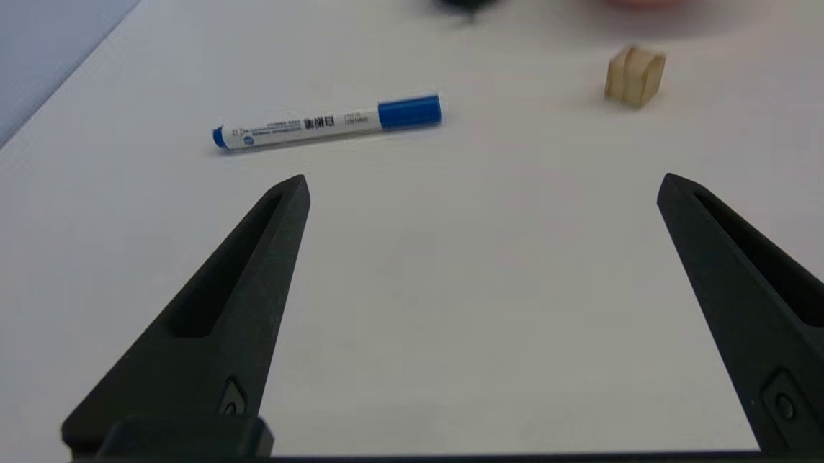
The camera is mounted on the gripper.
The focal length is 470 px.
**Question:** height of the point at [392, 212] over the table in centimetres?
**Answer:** Roughly 0.0 centimetres.

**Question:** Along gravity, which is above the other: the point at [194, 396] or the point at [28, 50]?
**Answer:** The point at [194, 396].

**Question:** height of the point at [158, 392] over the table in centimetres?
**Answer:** Roughly 11.6 centimetres.

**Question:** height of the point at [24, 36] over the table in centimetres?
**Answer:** Roughly 4.0 centimetres.

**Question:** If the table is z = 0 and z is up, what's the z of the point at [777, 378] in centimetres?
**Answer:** Roughly 9.4 centimetres.

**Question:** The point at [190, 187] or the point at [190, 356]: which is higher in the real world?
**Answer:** The point at [190, 356].

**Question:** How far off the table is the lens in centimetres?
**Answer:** Roughly 17.5 centimetres.

